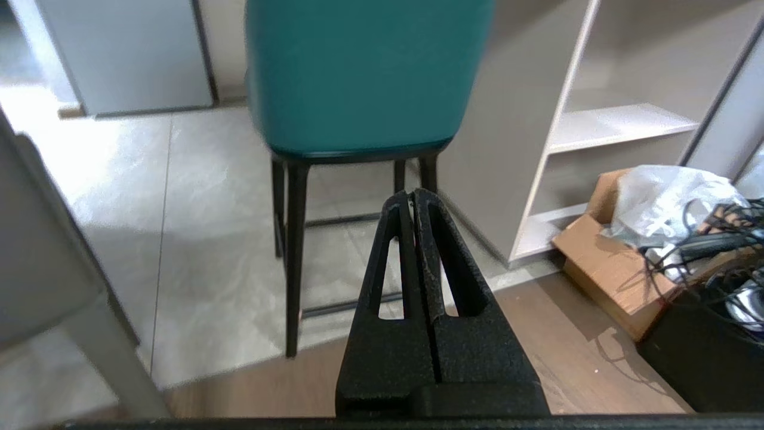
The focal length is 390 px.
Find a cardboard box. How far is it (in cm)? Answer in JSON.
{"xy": [603, 264], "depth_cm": 100.6}
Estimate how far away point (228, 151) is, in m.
1.737
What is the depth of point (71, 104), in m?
1.934
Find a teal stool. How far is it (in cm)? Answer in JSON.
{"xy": [362, 70], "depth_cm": 54.8}
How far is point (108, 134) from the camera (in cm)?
181.1
